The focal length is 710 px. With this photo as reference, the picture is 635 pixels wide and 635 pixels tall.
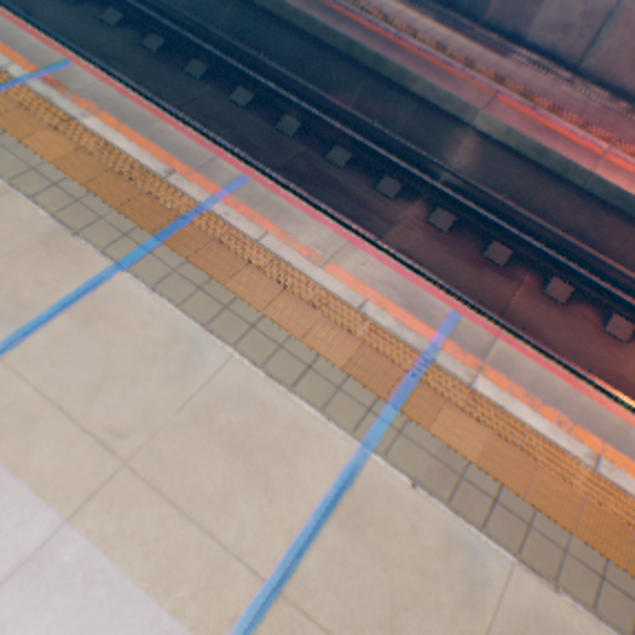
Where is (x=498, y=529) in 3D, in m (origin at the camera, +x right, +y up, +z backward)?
(1.55, -1.81, -6.55)

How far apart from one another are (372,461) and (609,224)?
281 inches

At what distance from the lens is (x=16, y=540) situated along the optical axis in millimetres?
5131

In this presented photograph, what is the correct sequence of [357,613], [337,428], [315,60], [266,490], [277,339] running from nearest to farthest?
1. [357,613]
2. [266,490]
3. [337,428]
4. [277,339]
5. [315,60]

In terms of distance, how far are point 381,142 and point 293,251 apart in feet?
17.1

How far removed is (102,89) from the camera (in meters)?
8.91

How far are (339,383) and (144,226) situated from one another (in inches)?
106

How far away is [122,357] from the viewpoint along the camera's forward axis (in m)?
6.38

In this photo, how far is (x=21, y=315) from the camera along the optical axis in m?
6.31

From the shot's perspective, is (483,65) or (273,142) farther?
(483,65)

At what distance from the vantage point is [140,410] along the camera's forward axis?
6106 mm

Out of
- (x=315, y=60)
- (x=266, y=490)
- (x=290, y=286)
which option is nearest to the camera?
(x=266, y=490)

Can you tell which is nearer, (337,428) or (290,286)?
(337,428)

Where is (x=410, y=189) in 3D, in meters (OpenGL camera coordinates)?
(1.50, 2.16, -11.70)

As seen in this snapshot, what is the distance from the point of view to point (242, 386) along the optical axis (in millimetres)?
6603

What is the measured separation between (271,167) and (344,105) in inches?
90.0

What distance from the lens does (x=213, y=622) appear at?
17.2 feet

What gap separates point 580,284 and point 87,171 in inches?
294

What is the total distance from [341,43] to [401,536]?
8.92 meters

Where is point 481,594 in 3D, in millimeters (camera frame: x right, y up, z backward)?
(1283, -2183, -6074)

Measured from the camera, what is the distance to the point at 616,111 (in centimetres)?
1306

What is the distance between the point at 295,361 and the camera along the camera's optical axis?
7018mm

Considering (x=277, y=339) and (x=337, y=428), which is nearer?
(x=337, y=428)
